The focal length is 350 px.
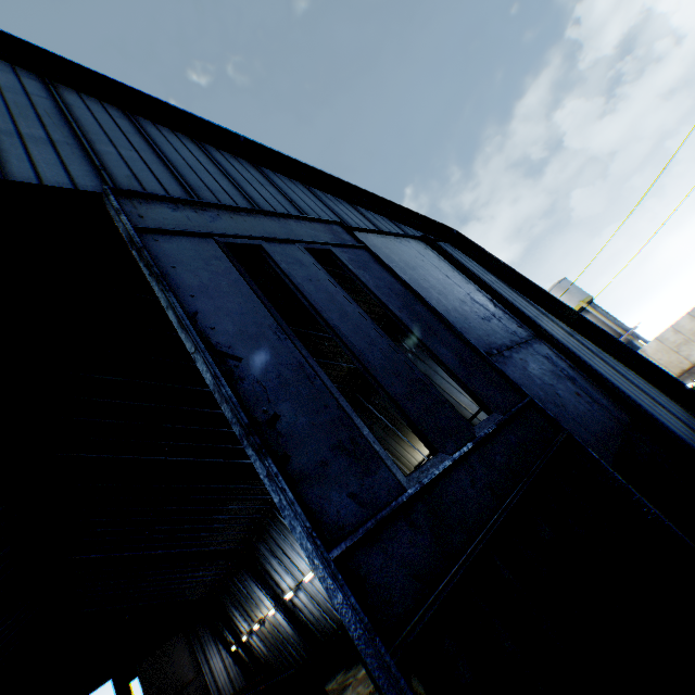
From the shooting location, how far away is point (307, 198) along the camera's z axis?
29.4 ft

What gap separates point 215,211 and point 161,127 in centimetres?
420

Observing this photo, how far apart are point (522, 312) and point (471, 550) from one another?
7567 mm

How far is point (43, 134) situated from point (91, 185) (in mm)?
1593

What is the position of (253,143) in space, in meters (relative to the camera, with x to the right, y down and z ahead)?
(-2.51, -5.45, 9.30)

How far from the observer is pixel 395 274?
7172 millimetres

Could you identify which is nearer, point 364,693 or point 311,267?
point 311,267

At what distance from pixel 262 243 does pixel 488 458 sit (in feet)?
15.0

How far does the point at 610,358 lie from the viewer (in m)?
10.2

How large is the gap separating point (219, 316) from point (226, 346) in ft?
1.62

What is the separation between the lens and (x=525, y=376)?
265 inches

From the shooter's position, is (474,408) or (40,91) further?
(474,408)

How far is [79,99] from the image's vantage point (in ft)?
23.7

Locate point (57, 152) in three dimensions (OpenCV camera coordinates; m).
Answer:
(-4.45, -2.99, 5.33)

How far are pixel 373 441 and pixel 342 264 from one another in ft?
12.9

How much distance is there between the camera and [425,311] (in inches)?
258

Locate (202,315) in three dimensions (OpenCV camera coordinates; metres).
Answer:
(-1.61, -0.36, 3.85)

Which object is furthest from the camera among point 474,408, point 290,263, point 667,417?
point 474,408

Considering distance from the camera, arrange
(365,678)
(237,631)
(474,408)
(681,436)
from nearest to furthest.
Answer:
(681,436), (474,408), (365,678), (237,631)

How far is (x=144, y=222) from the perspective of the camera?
15.4 feet

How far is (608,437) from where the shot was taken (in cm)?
637

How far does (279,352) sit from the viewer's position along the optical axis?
396 centimetres

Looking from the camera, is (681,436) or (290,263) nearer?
(290,263)
